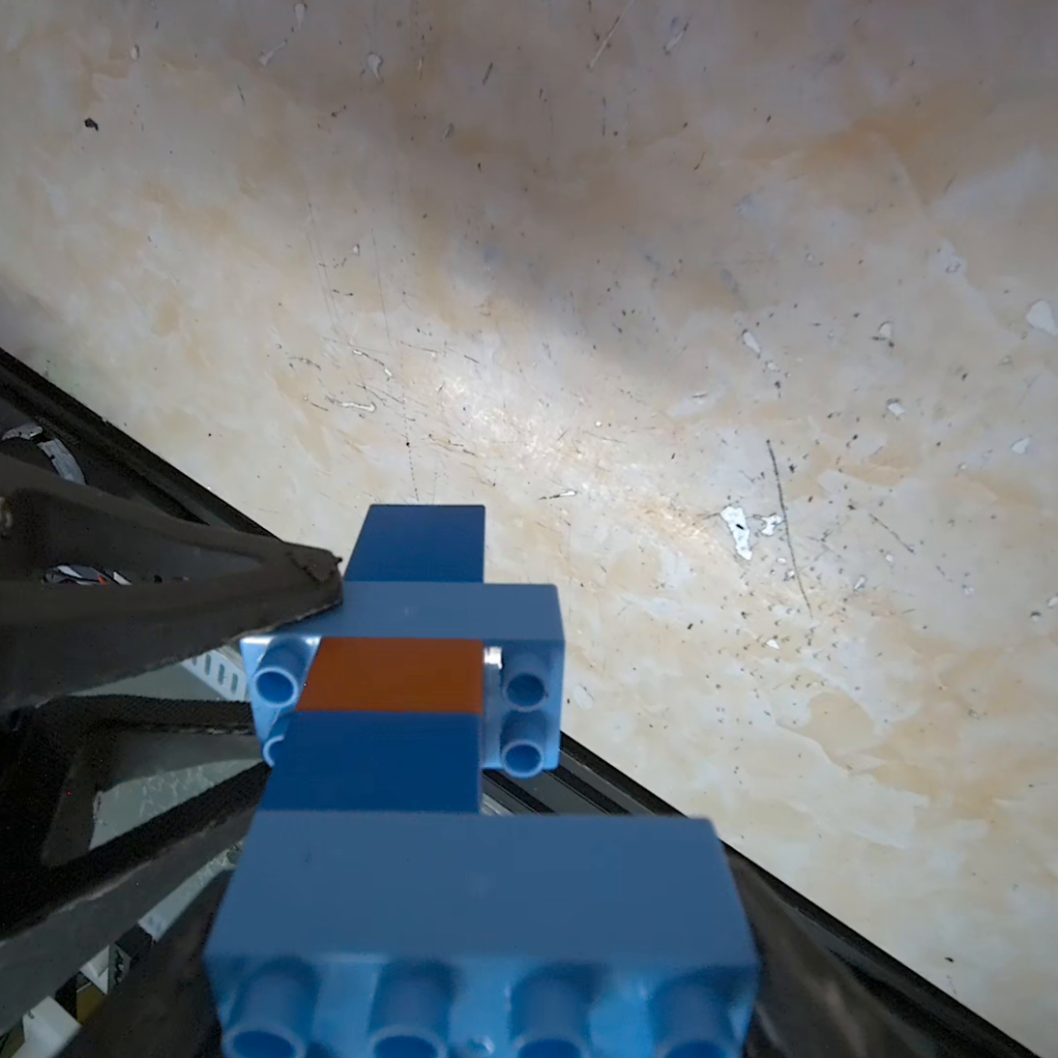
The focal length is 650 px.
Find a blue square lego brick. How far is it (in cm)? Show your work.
Location: (487, 966)
Edge pixels: (208, 967), (756, 975)
Span in the image = sqrt((756 - 208)^2 + (975 - 967)^2) = 548 px
True span ≈ 6.3 cm
Depth = focal length * true span / span in the image = 650 * 6.3 / 548 = 7.5 cm
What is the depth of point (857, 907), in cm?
29.3
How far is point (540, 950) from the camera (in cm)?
7.5
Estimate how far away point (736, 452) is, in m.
0.239
